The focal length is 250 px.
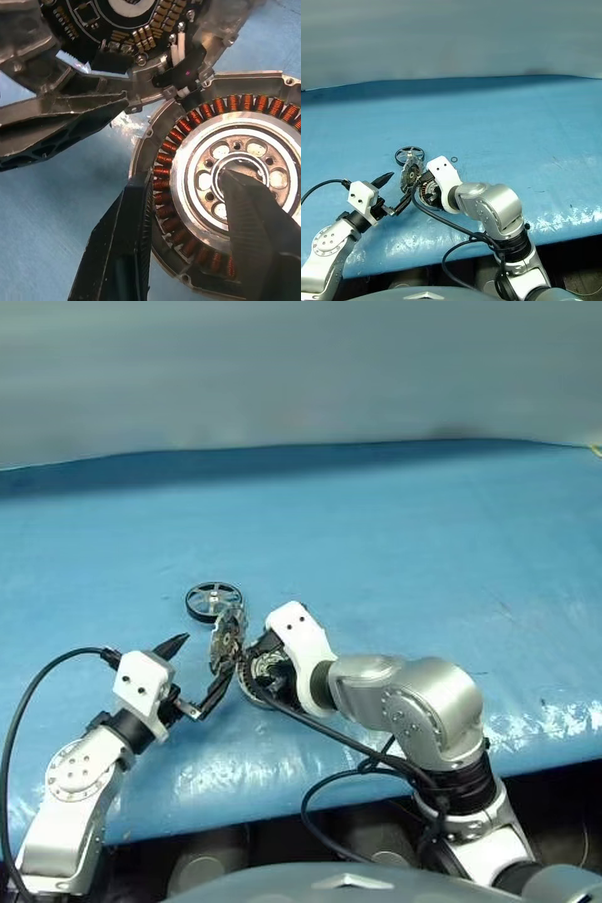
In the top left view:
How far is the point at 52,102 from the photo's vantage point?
8.3cm

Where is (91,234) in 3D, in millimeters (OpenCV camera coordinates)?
(-15, 22, 65)

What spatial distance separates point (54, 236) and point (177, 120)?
11.7 centimetres

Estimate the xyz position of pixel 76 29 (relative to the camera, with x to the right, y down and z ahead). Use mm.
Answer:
(-25, -41, 84)

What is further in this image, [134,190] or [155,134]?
[155,134]

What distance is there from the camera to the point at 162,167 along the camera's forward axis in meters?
0.113

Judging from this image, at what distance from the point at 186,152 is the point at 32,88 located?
0.216 ft

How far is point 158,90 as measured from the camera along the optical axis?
0.110 m

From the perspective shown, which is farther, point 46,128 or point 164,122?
point 164,122

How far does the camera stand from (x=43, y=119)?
0.272 ft

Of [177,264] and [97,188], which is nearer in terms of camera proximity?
[177,264]

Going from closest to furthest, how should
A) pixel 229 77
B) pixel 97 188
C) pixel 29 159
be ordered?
pixel 29 159, pixel 229 77, pixel 97 188

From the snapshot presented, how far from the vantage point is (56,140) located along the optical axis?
9.1cm

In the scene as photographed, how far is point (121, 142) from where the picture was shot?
0.164 m

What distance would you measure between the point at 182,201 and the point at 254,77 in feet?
0.216

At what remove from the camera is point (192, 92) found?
112 millimetres

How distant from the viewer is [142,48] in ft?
0.312

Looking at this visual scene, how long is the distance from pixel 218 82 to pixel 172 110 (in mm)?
25

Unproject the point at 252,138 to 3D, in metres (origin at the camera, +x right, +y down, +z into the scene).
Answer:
(0.044, -0.005, 0.106)

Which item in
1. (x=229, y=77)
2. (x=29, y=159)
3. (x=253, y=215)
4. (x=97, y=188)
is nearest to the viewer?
(x=253, y=215)

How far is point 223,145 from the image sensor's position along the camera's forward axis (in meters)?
0.109

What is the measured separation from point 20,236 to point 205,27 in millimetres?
177

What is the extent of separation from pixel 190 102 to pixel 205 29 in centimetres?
3.1
